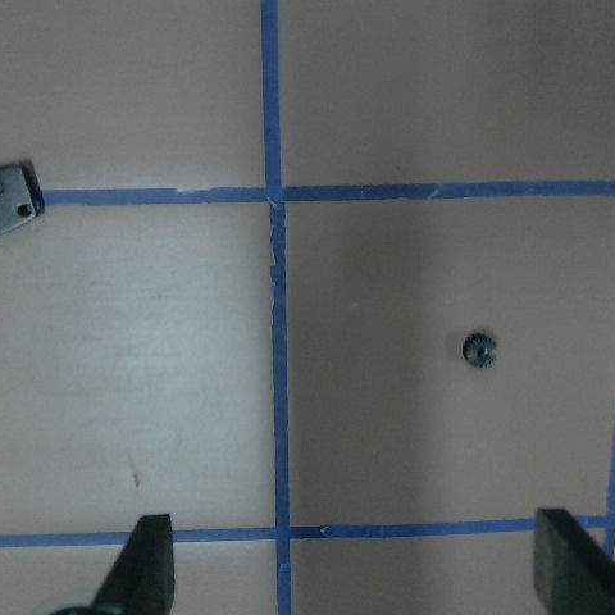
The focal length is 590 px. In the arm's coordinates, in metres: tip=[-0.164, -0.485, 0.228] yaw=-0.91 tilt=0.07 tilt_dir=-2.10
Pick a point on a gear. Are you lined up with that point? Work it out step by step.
Gear: at (481, 346)
Where the gripper would land: (313, 329)
Gap right in the picture ≈ 0.113 m
Gap up in the picture ≈ -0.014 m
Picture right, in the arm's axes = (cos(yaw), sin(yaw)) = (cos(-0.91), sin(-0.91)) = (0.614, -0.790)
Picture up, in the arm's axes = (-sin(yaw), cos(yaw)) = (0.790, 0.614)
Move = gap right · picture right + gap up · picture up = 0.113 · (0.614, -0.790) + (-0.014) · (0.790, 0.614) = (0.058, -0.098) m
Target = tip + move = (-0.164, -0.485) + (0.058, -0.098) = (-0.106, -0.583) m
Distance to move = √(0.058² + (-0.098)²) = 0.114 m
Lined up (within 0.02 m)? 0.114 ≥ 0.02, so no
